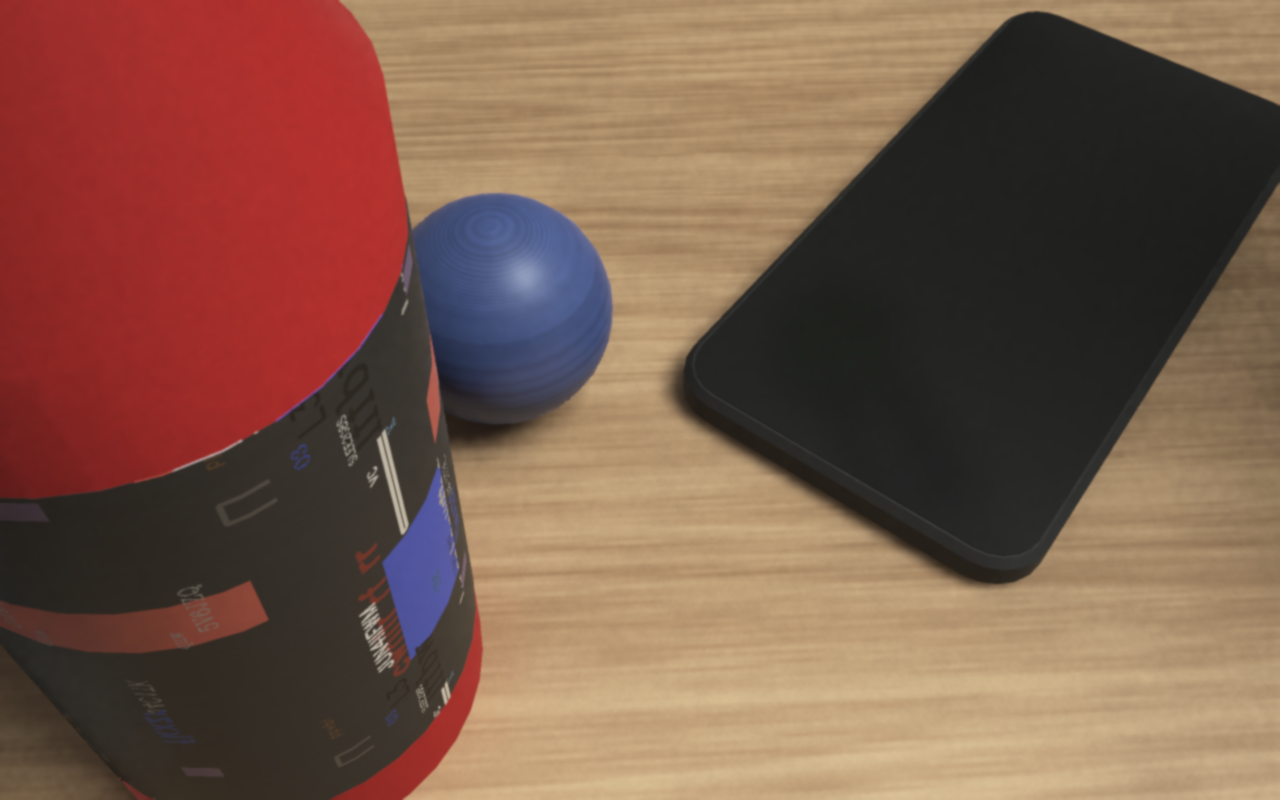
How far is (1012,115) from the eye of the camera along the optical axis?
28.4 cm

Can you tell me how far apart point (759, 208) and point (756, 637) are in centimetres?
10.7

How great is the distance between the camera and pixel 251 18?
0.330ft

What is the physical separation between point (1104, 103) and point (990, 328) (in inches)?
3.23

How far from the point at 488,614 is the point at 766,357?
74 millimetres

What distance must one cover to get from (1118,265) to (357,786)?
0.183m

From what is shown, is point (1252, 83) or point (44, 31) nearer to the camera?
point (44, 31)

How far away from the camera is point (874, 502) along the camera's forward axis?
0.219 meters

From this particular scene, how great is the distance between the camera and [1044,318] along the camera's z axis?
0.245m

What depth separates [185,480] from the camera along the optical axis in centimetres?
11.1

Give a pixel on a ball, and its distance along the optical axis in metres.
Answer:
(511, 306), 0.205 metres

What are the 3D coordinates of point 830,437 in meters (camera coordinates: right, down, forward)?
(0.036, 0.007, 0.225)

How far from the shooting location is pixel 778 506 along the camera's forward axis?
0.226 m

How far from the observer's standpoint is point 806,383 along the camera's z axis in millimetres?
233

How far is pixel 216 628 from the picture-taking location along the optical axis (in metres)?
0.131

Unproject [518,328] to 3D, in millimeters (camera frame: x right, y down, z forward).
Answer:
(-21, -12, 206)

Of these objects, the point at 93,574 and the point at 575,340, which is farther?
the point at 575,340

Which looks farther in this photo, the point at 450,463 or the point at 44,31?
the point at 450,463
